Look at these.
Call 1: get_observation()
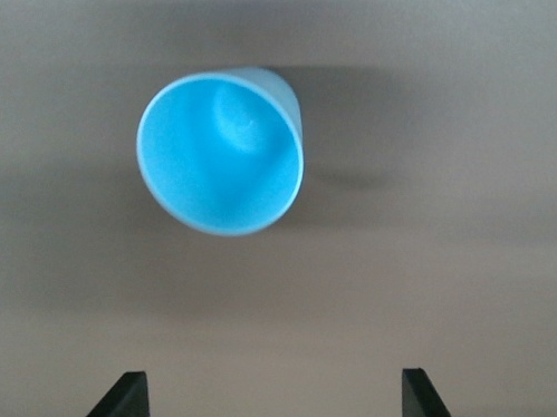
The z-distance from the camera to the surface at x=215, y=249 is 32.6 centimeters.
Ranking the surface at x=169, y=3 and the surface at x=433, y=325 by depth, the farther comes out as the surface at x=433, y=325.
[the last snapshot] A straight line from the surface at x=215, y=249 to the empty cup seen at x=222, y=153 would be 8.0 centimeters long.
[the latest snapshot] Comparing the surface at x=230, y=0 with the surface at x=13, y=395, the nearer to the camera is the surface at x=230, y=0.
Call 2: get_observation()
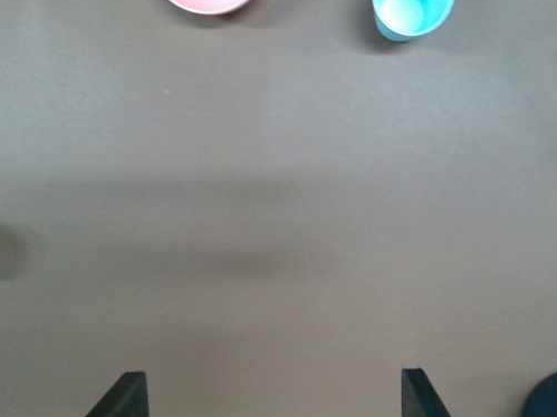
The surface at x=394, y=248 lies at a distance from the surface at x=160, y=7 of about 41.1 centimeters.
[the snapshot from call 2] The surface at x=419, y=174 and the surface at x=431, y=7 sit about 19.0 centimeters from each other.
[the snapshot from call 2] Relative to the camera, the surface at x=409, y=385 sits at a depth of 13.4 centimeters.
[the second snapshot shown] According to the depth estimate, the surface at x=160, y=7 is 53.0 centimeters from the camera.
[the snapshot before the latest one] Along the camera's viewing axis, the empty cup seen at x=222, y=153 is 28.3 centimeters out.
